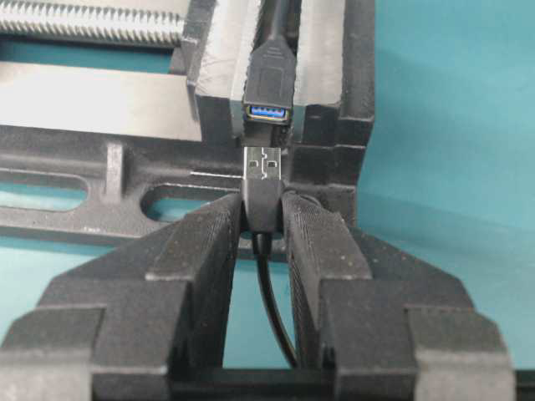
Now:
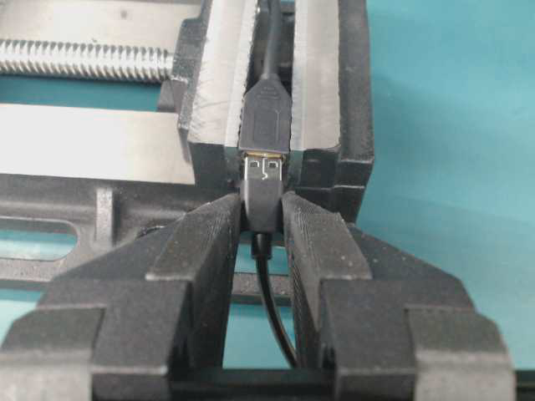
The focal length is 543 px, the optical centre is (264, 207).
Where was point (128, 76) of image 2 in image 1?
[141, 39]
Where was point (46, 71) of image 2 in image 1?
[63, 32]
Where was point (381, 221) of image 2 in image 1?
[382, 187]
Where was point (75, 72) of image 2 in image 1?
[90, 34]
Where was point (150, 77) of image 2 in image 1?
[162, 40]
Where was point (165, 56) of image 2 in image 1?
[177, 20]
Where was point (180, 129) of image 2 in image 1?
[188, 86]
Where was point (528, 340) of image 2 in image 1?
[522, 302]
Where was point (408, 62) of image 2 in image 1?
[415, 40]
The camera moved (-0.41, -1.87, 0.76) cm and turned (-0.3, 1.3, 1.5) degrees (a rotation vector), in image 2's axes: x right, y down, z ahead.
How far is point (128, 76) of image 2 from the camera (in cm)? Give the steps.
Same point in image 1: (141, 39)
Lens distortion: small
Without the rotation = (141, 39) rotated by (0.3, -1.3, -1.5) degrees = (123, 38)
Shift in y = 38 - 76 = -38 px
Pixels from centre = 38 - 207 = -169 px
Depth = (focal length * move down - pixels from centre * move ahead) / shift = (543 * (-1.87) - (-169) * 0.76) / (-38) = (-1015.41 - (-128.44)) / (-38) = -886.97 / (-38) = 23.3 cm
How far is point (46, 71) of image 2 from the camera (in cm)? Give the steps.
Same point in image 1: (63, 32)
Lens distortion: small
Without the rotation = (63, 32) rotated by (0.3, -1.3, -1.5) degrees = (44, 33)
Shift in y = 33 - 71 = -38 px
Pixels from centre = 33 - 207 = -174 px
Depth = (focal length * move down - pixels from centre * move ahead) / shift = (543 * (-1.87) - (-174) * 0.76) / (-38) = (-1015.41 - (-132.24)) / (-38) = -883.17 / (-38) = 23.2 cm
